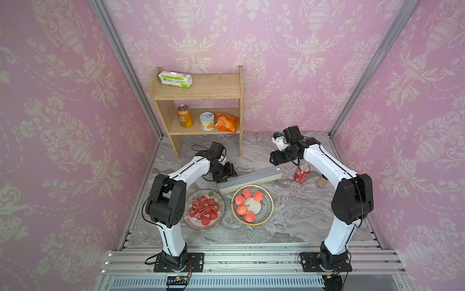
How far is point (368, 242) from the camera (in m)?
0.81
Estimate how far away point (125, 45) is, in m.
0.83
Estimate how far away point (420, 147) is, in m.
0.68
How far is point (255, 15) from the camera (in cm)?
74.4
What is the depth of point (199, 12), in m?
0.74
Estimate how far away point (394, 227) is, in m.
0.79
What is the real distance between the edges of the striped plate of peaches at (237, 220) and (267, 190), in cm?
21.0
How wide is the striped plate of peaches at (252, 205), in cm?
20.2
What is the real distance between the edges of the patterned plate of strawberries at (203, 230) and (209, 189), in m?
0.20
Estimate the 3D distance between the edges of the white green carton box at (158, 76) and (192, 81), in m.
0.16
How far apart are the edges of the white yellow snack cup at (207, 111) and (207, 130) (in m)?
0.10
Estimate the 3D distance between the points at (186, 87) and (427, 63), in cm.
94.4
